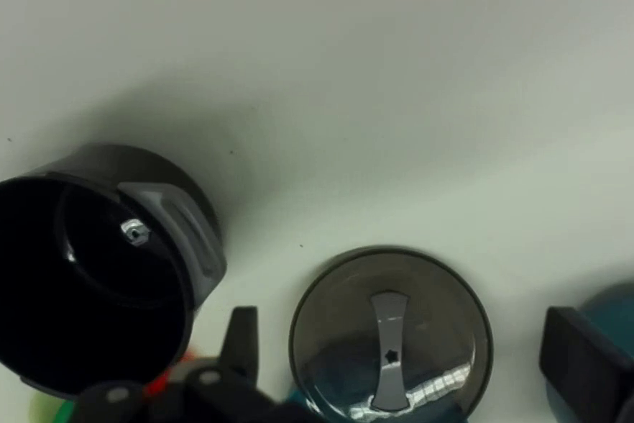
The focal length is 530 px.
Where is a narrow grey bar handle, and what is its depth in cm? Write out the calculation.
Pixel: (389, 303)
Edge pixels: (389, 291), (389, 411)
Apparent size = 411 - 291 = 120 px
Physical size ≈ 7.0 cm
Distance = focal length · physical size / apparent size = 530 · 7.0 / 120 = 30.9 cm
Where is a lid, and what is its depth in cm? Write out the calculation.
Pixel: (389, 340)
Edge pixels: (290, 344), (491, 344)
Apparent size = 491 - 290 = 201 px
Physical size ≈ 11.6 cm
Distance = focal length · physical size / apparent size = 530 · 11.6 / 201 = 30.6 cm
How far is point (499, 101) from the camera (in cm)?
26.2
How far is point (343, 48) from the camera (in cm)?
26.2
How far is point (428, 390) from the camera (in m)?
0.299
